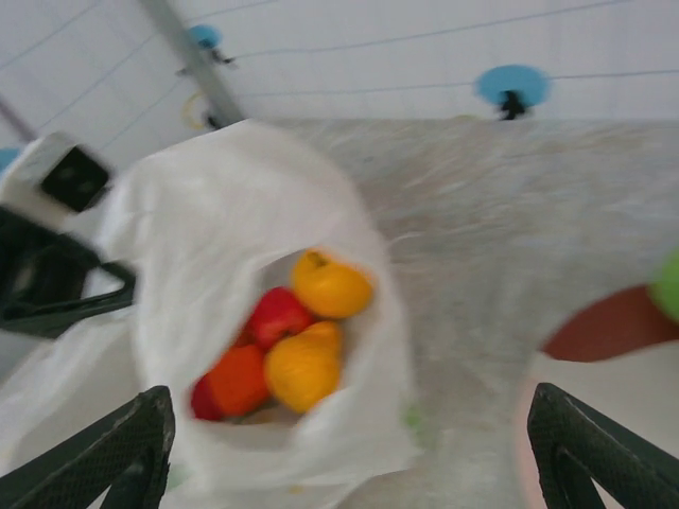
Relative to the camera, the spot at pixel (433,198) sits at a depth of 0.479 m.
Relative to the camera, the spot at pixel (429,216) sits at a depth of 0.464 m.
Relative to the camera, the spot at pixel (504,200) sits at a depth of 0.434 m.
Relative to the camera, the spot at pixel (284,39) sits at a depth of 0.642 m.
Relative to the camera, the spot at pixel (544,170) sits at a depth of 0.438 m.
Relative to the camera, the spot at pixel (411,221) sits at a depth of 0.471 m.
